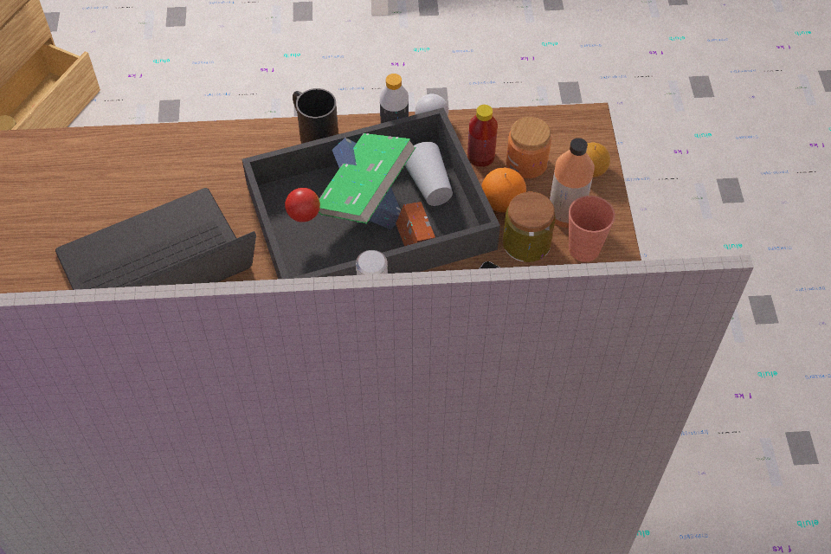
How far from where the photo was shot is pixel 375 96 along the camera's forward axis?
331.5cm

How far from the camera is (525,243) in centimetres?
204.2

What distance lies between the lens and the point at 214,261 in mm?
1934

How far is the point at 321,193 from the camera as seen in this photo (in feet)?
7.153

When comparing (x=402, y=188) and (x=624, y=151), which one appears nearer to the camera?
(x=402, y=188)

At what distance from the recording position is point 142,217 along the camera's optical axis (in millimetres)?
2135

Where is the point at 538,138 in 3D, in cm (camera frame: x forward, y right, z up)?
(213.6, 23.0, 26.0)

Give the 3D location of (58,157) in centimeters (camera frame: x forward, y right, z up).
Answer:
(223.2, -69.7, 23.4)

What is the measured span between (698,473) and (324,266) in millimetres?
1108

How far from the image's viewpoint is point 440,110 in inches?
86.75

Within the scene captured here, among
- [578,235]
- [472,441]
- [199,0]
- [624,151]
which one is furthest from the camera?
[199,0]

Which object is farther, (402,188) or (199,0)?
(199,0)

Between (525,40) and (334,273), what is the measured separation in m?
1.680

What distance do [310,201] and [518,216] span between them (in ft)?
1.219

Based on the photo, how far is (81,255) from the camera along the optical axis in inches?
82.13

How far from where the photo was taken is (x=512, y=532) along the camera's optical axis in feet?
7.386

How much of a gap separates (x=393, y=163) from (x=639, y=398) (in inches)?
23.96

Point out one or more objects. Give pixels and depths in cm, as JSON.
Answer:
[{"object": "laptop", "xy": [160, 248], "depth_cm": 209.6}, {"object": "cup", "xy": [429, 173], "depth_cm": 212.4}]
